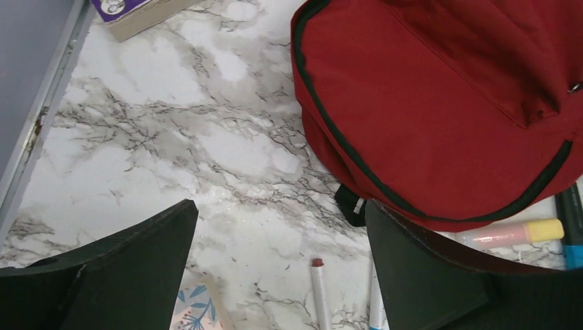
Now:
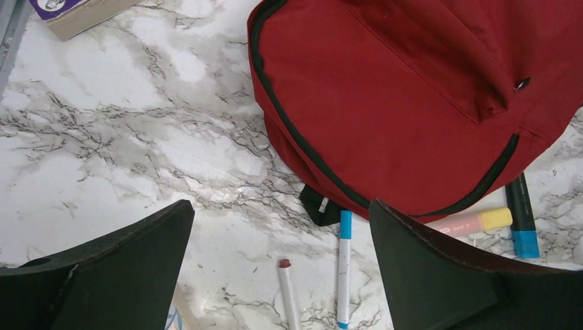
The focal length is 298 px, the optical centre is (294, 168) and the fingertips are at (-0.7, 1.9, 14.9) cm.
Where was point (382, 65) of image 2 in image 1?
[423, 66]
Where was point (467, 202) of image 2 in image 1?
[512, 209]
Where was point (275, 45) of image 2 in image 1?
[317, 44]
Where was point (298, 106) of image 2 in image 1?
[338, 103]
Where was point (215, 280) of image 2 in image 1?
[248, 274]
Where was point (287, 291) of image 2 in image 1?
[318, 291]
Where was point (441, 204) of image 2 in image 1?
[483, 210]
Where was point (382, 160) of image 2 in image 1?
[422, 161]
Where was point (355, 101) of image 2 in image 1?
[396, 100]
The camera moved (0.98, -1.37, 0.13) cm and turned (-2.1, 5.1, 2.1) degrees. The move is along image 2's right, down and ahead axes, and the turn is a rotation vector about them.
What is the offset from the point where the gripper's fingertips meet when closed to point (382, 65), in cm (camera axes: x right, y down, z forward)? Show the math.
In image 1: (423, 66)
Lens distortion: small, but the parallax is too slight for a reliable depth
Estimated depth ≈ 32.8 cm
Right of the camera = (x - centre x) · depth / focal length = (382 - 294) · 32.8 / 298 = 9.7 cm
Down from the camera = (y - centre y) · depth / focal length = (65 - 168) · 32.8 / 298 = -11.3 cm
Offset = (right, down, depth) - fingertips = (9.7, -11.3, 32.8) - (-0.7, 1.9, 14.9) = (10.4, -13.2, 17.9) cm
Between the fingers? no
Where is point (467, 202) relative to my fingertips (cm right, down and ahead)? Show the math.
In image 1: (512, 209)
Lens distortion: small
Without the rotation = (512, 209) rotated by (2.1, -5.1, -2.1) degrees = (474, 189)
Disparity in y = 189 - 202 = -13 px
Pixels from centre = 189 - 168 = 21 px
Depth = (focal length · move down - pixels from centre · move ahead) / disparity = (298 · (-1.37) - 21 · 0.13) / (-13) = (-408.26 - 2.73) / (-13) = -410.99 / (-13) = 31.6 cm
Right of the camera ≈ 18.5 cm
Down from the camera ≈ 3.6 cm
Offset = (right, down, depth) - fingertips = (18.5, 3.6, 31.6) - (-0.7, 1.9, 14.9) = (19.2, 1.7, 16.7) cm
Between the fingers? no
